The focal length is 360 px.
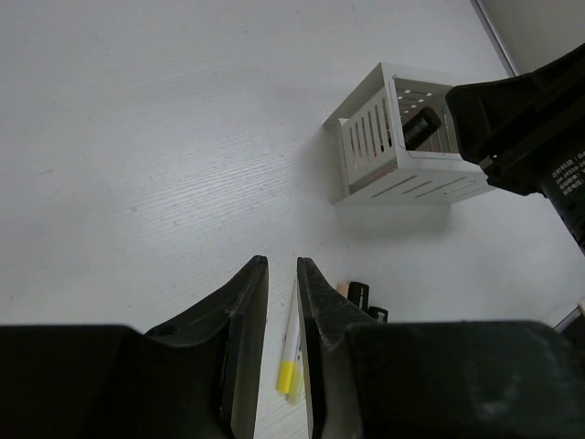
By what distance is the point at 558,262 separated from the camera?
0.554m

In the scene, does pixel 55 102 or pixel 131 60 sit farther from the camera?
pixel 131 60

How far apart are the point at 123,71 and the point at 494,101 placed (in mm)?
351

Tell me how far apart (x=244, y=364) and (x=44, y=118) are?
0.360 meters

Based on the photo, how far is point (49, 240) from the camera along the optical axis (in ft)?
1.033

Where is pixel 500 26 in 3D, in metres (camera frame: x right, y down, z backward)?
(0.383, -0.368, -0.659)

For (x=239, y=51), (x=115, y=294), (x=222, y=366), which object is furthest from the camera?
(x=239, y=51)

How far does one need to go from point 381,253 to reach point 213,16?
1.150 ft

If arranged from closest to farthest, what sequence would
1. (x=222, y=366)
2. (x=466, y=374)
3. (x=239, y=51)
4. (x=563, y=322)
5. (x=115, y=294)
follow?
(x=466, y=374)
(x=222, y=366)
(x=115, y=294)
(x=239, y=51)
(x=563, y=322)

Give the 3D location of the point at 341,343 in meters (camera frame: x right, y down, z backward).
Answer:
(0.005, 0.013, -0.041)

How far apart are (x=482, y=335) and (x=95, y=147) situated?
38.7 centimetres

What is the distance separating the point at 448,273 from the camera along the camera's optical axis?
468 mm

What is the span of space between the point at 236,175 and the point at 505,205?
41.0 centimetres

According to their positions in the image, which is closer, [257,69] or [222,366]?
[222,366]

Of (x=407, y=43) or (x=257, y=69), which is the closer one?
(x=257, y=69)

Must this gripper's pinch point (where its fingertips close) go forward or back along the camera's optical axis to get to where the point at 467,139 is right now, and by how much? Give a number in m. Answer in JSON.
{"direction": "forward", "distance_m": 0.109}

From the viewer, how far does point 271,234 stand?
39.2 centimetres

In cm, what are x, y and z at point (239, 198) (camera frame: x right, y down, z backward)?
(-6.1, -2.8, -38.8)

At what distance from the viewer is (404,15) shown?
1.799ft

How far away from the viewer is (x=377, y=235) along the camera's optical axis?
441 mm

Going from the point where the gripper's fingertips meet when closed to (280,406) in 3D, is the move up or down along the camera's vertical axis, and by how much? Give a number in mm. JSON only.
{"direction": "down", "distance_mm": 165}

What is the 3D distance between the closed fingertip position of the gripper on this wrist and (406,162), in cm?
20.9

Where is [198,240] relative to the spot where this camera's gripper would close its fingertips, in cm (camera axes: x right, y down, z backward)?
(-9.2, -0.1, -21.3)

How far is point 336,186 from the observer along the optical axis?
1.431 feet

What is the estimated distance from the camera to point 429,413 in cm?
2.9

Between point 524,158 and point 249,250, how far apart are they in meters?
0.257

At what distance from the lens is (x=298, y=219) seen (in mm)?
408
